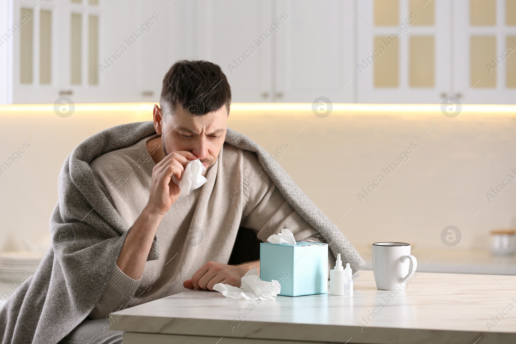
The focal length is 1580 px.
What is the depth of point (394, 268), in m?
3.107
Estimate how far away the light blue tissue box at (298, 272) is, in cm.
307.9
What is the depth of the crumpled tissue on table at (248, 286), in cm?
304.5
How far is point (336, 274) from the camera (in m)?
3.069
